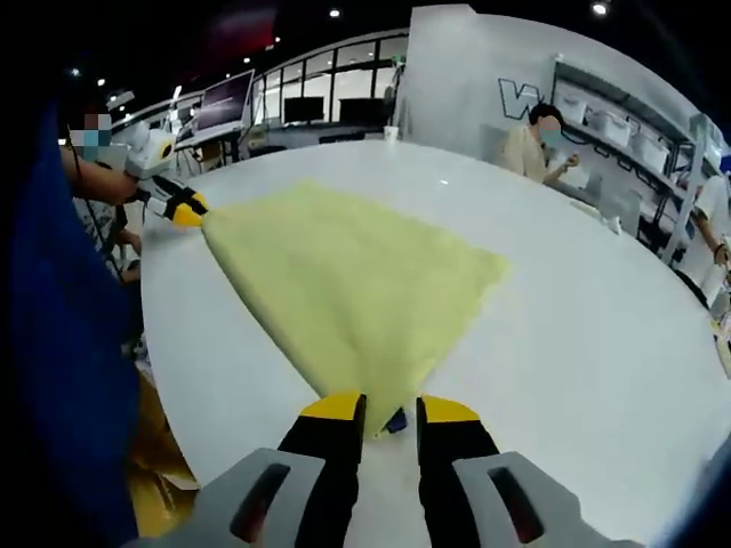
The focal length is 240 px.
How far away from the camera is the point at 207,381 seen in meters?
0.12

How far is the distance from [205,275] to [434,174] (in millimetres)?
558

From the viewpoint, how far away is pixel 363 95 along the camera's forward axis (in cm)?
303.2

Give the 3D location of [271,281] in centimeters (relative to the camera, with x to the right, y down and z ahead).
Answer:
(-9.8, -0.5, 20.4)

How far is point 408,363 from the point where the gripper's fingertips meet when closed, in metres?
0.03

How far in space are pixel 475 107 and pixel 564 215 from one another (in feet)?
7.46

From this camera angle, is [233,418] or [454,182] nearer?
[233,418]

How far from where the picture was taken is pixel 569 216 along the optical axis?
50.7 cm

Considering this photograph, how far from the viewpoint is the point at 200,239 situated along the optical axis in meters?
0.26

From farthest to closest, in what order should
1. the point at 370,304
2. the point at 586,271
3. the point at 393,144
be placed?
the point at 393,144
the point at 586,271
the point at 370,304

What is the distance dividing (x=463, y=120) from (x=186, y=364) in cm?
286.3

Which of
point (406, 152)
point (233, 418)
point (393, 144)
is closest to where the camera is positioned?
point (233, 418)

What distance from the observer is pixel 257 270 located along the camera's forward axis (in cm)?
21.5

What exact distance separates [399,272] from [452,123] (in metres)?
2.70

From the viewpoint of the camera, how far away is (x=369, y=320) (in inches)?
7.10

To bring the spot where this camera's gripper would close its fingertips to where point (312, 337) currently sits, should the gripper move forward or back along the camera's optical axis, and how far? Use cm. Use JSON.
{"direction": "forward", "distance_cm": 3.6}

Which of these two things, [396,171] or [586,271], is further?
[396,171]

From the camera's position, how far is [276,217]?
30.0 centimetres

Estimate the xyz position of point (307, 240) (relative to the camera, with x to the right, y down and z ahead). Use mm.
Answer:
(-80, -52, 258)

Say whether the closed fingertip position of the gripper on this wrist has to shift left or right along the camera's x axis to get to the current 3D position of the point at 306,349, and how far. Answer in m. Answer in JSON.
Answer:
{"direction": "left", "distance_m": 0.061}

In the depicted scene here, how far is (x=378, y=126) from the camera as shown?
2.43m

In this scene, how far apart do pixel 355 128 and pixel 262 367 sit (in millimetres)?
2694

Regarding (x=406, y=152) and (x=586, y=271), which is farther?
(x=406, y=152)

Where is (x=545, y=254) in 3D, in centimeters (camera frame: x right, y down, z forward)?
(24.9, -5.0, 30.3)

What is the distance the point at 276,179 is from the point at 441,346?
487mm

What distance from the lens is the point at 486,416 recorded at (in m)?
0.13

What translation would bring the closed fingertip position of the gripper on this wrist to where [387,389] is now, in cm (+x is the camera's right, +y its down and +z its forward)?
(-0.7, 0.6, 0.9)
